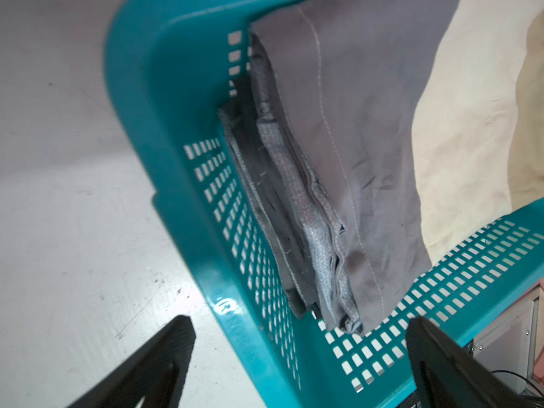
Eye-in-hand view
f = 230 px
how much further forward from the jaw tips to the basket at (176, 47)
Roughly 36 mm ahead of the tips.

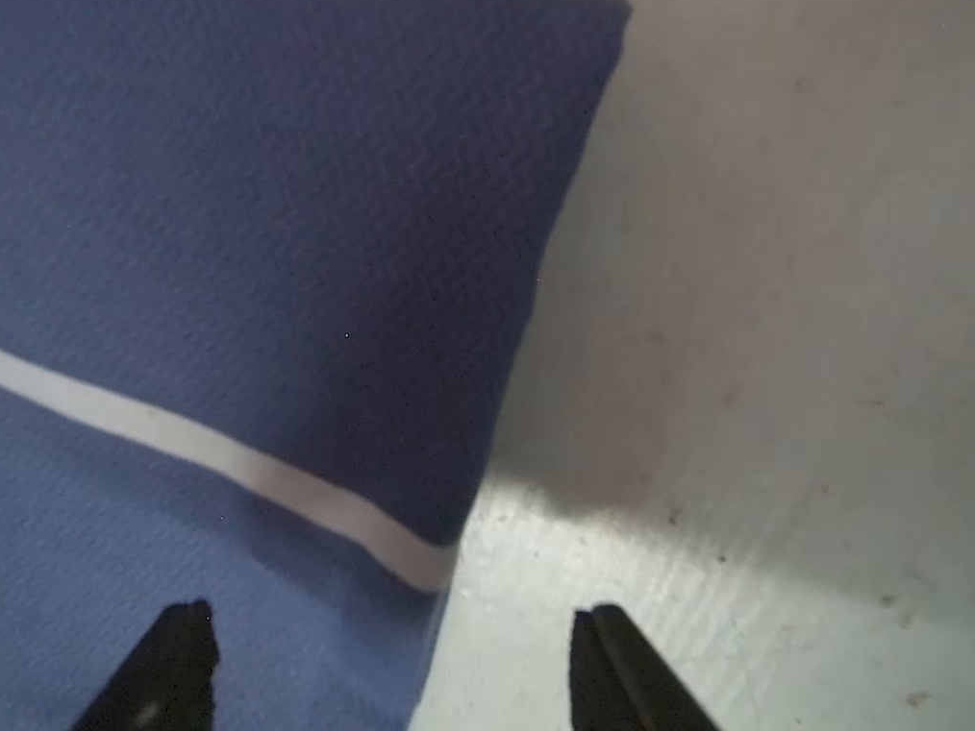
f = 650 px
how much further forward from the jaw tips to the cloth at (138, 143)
Roughly 27 mm ahead of the tips.

